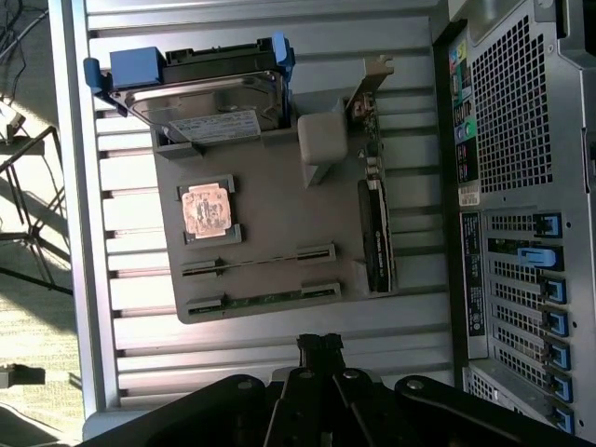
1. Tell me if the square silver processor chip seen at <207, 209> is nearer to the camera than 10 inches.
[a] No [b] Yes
[a] No
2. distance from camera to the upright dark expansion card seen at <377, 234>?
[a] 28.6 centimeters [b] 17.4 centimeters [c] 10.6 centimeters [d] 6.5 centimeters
[a] 28.6 centimeters
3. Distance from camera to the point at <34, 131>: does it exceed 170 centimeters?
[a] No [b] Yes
[a] No
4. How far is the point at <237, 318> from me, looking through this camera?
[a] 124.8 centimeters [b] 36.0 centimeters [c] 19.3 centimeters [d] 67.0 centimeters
[b] 36.0 centimeters
